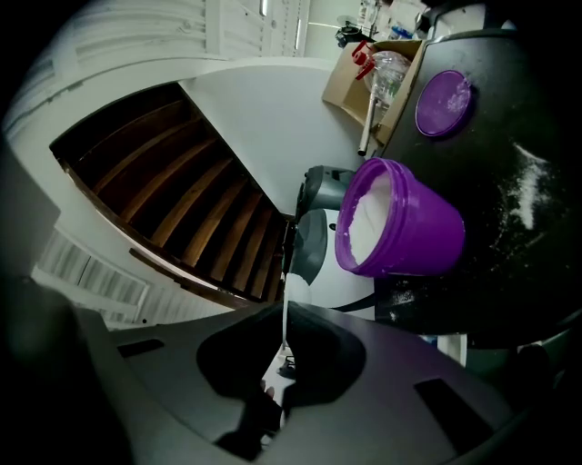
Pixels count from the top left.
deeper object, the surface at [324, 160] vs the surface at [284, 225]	The surface at [284, 225]
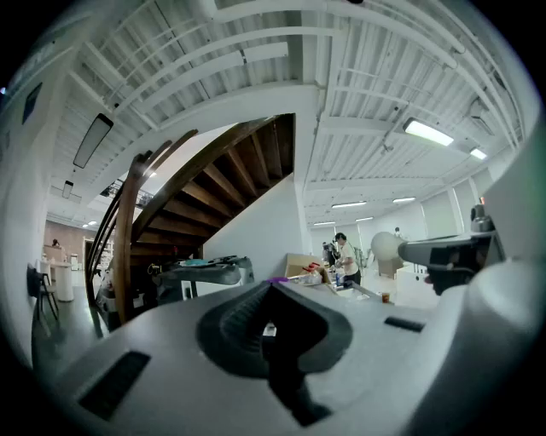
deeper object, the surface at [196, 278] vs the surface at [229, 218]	The surface at [229, 218]
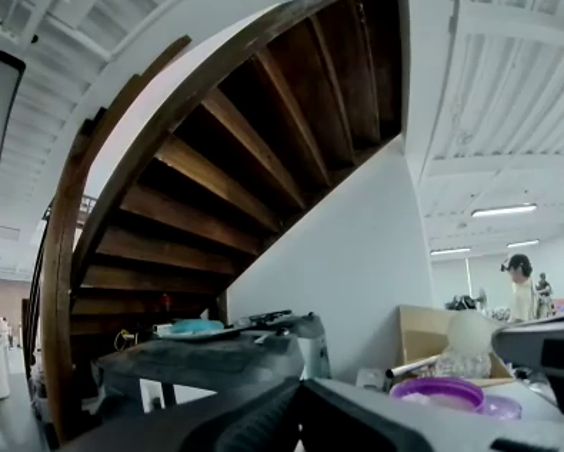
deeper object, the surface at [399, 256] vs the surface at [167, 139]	The surface at [399, 256]
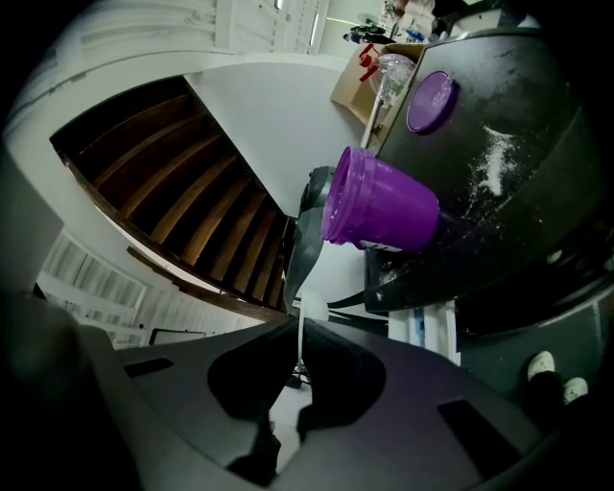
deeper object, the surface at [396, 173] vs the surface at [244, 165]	The surface at [244, 165]
